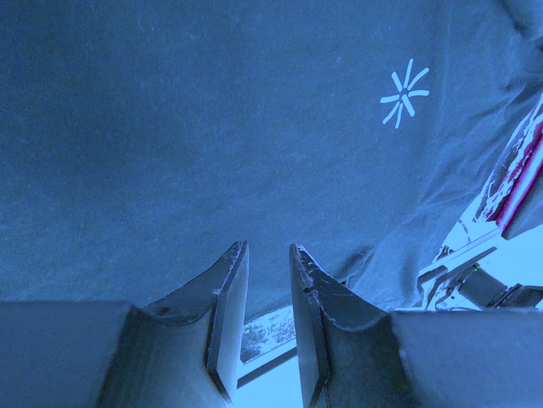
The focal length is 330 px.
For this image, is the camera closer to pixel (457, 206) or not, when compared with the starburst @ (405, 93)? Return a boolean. False
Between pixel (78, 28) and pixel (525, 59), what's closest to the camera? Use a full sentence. Pixel (78, 28) and pixel (525, 59) differ in depth, and the closer of them is pixel (78, 28).
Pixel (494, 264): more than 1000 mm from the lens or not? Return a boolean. False
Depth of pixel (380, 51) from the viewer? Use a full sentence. Pixel (380, 51) has a depth from the camera of 225 mm.
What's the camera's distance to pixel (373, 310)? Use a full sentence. The camera's distance to pixel (373, 310) comes out to 75 mm.
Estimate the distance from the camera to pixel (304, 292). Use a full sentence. The distance from the camera to pixel (304, 292) is 90 mm.
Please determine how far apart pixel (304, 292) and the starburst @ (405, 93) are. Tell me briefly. Straight-line distance, pixel (304, 292) to the starburst @ (405, 93): 226 mm.
